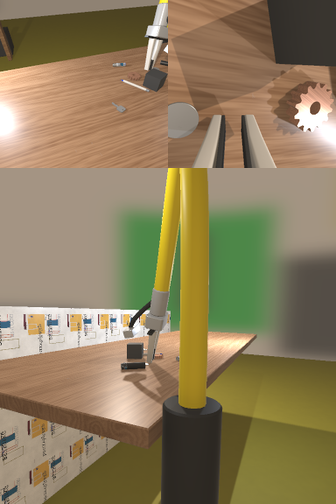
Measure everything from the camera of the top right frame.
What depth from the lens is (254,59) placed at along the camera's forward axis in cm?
9.5

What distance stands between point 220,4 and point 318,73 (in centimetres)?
10.8

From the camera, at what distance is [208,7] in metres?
0.073

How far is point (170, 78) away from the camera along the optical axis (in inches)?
2.77

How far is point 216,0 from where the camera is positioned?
0.075 meters

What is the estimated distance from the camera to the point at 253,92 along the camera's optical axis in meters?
0.100

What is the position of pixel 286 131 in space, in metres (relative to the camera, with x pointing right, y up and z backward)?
(0.033, -0.047, -0.125)

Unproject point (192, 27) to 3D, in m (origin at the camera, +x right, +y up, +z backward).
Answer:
(-0.038, 0.035, -0.071)

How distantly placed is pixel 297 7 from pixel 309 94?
70 millimetres

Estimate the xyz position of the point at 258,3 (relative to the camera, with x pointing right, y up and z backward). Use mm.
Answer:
(4, 58, -88)

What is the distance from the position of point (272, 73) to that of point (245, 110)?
0.038 metres

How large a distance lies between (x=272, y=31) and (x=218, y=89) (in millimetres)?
60

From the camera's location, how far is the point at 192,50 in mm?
73

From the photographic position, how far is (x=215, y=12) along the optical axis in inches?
2.98

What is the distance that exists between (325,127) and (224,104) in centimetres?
12.2

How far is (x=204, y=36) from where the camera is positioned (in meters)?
0.075

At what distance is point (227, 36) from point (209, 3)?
0.074 ft

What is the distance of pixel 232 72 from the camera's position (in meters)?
0.089
